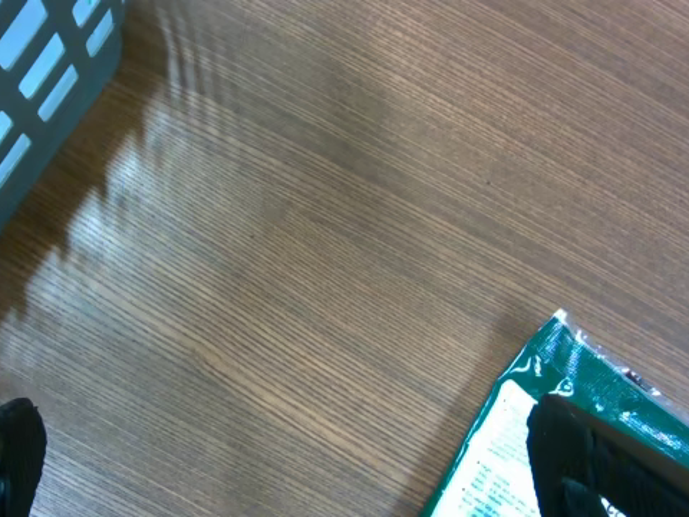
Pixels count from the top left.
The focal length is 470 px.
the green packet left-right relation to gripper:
right
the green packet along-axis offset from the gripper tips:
128mm
